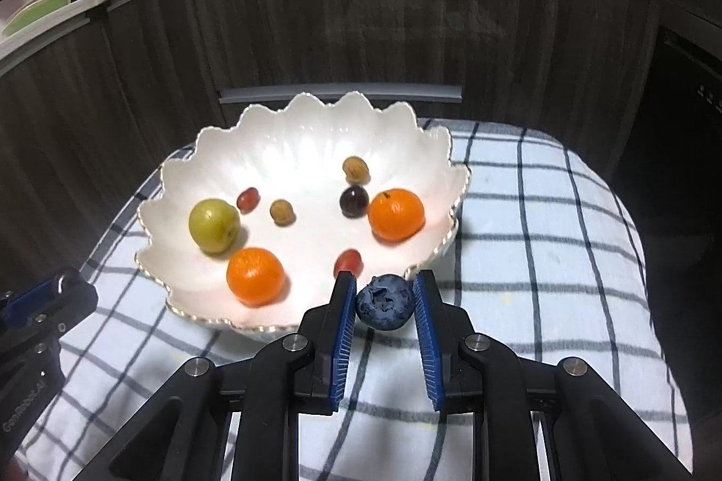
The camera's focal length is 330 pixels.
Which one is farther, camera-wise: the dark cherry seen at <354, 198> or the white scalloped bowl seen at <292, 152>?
The white scalloped bowl, I'd say.

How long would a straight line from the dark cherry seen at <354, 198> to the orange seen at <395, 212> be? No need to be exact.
Best guess: 0.05 meters.

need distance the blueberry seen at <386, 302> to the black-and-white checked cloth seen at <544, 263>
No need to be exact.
They're about 0.20 meters apart.

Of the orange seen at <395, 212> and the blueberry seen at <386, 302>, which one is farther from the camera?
The orange.

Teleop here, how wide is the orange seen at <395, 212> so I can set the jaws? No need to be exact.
It measures about 0.05 meters.

